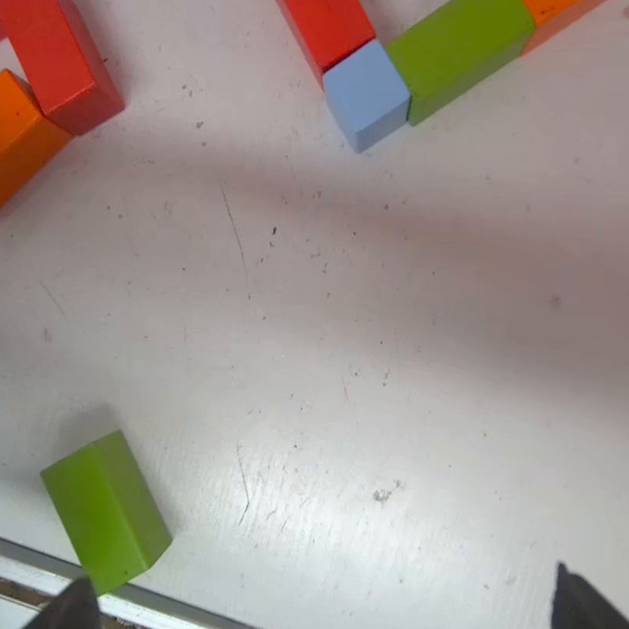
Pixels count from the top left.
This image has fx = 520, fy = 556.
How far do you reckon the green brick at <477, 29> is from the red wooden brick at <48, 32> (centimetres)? 20.0 centimetres
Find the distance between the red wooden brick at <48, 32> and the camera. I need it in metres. 0.247 metres
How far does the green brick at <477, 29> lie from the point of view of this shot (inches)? 9.3 inches
